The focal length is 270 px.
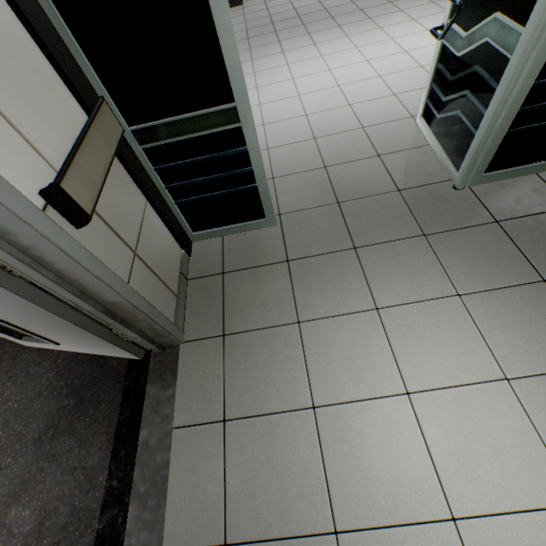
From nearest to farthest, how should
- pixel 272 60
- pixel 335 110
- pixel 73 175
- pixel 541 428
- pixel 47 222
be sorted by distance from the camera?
pixel 47 222
pixel 73 175
pixel 541 428
pixel 335 110
pixel 272 60

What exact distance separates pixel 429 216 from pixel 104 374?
2543 millimetres

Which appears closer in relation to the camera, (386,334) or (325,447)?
(325,447)

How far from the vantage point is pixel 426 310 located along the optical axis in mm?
1669

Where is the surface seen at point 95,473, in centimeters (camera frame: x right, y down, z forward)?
(-96, 109, 148)

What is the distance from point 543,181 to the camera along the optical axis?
2.06 m

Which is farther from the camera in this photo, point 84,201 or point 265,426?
point 265,426

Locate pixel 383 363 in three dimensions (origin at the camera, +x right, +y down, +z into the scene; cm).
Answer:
(63, 51, 154)

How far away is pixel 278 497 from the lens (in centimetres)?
129

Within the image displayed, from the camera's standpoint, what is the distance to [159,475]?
1.42m

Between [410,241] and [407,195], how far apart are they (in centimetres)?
48

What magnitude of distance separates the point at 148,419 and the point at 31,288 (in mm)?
954

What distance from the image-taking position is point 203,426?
1521 millimetres

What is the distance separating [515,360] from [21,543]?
2.69 m

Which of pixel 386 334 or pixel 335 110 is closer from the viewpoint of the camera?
pixel 386 334

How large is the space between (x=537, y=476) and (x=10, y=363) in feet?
10.3

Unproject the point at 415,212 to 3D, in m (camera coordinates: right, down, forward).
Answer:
(1.09, -0.46, 2.10)

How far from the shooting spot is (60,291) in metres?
1.13

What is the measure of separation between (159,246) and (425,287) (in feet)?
5.70

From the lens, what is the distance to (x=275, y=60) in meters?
4.13

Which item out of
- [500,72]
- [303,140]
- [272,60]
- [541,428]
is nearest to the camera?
[541,428]

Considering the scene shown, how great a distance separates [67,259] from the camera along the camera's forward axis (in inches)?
40.5

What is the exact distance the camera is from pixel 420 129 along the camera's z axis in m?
2.65
